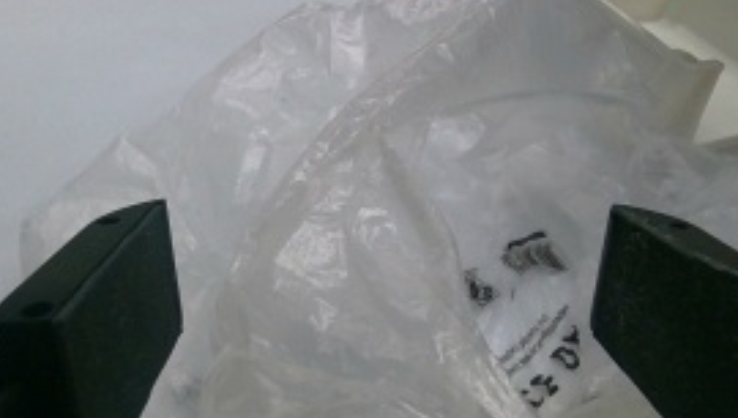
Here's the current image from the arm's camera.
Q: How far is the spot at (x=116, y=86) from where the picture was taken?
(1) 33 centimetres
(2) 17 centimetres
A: 1
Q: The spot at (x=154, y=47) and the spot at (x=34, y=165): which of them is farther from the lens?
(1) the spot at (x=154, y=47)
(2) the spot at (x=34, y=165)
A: 1
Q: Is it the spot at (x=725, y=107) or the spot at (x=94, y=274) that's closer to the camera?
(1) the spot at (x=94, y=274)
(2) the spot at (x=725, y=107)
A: 1
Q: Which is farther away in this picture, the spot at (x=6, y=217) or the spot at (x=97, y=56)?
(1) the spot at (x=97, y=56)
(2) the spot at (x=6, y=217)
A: 1
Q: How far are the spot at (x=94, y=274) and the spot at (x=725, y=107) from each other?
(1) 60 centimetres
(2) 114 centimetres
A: 1
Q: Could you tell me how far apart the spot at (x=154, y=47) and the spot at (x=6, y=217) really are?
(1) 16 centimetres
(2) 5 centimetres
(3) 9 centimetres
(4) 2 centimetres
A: 1
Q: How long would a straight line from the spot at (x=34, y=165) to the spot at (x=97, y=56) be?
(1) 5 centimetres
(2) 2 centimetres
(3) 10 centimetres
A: 3
